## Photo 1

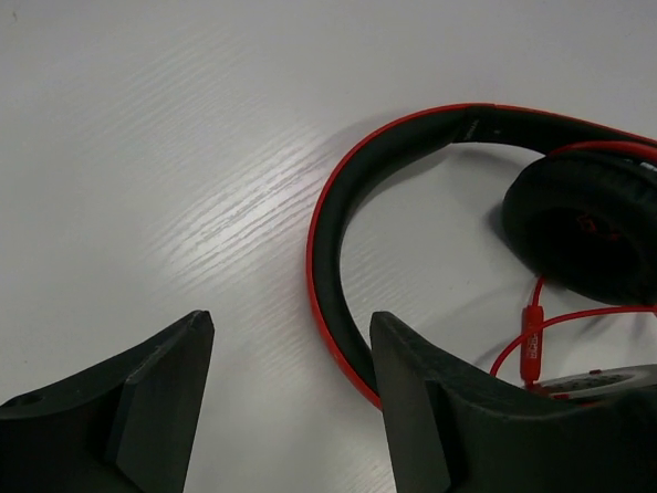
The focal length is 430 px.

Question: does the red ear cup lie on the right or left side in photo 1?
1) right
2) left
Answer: 1)

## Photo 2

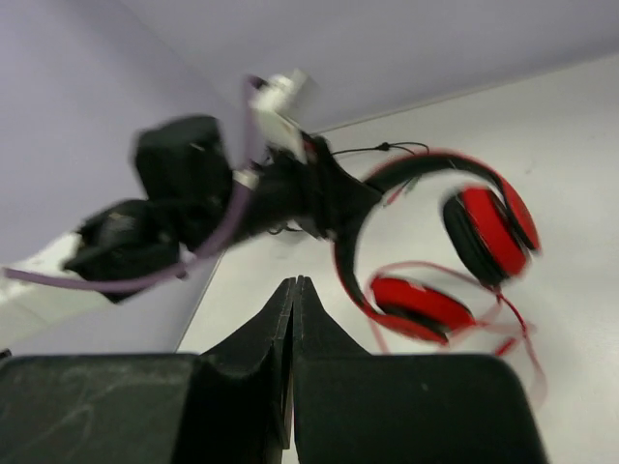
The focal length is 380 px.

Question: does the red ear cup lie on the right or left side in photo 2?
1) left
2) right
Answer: 2)

